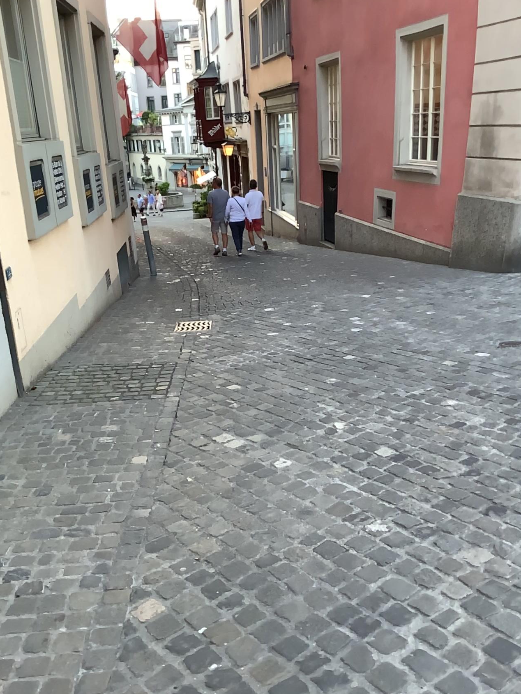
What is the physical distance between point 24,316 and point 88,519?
8.43 ft

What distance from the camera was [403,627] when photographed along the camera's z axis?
6.50ft

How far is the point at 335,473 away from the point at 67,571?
1282mm

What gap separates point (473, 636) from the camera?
193cm

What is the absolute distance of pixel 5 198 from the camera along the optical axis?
4.57 m

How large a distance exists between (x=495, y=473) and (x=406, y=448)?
0.48 meters

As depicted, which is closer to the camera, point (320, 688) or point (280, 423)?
point (320, 688)

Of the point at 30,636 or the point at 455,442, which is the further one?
the point at 455,442

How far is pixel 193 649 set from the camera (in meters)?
1.97

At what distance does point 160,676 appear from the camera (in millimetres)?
1875

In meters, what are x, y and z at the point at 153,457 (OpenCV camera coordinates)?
(-0.56, 0.58, 3.42)

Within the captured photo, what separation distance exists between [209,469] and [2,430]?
4.82 ft

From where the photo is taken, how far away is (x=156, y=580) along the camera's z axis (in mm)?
2327

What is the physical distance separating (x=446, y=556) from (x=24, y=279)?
149 inches

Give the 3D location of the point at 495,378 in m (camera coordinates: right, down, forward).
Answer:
(1.52, 0.20, 4.22)

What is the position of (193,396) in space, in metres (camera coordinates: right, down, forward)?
(-0.44, 0.33, 4.37)

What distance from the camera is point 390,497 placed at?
2808 mm

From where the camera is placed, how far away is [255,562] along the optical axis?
240cm

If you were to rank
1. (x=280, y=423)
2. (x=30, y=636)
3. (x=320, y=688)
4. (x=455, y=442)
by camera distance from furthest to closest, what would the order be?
(x=280, y=423) > (x=455, y=442) > (x=30, y=636) > (x=320, y=688)

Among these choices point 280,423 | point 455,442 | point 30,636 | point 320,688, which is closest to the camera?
point 320,688

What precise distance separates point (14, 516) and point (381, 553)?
158 cm

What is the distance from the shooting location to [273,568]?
2.35 m
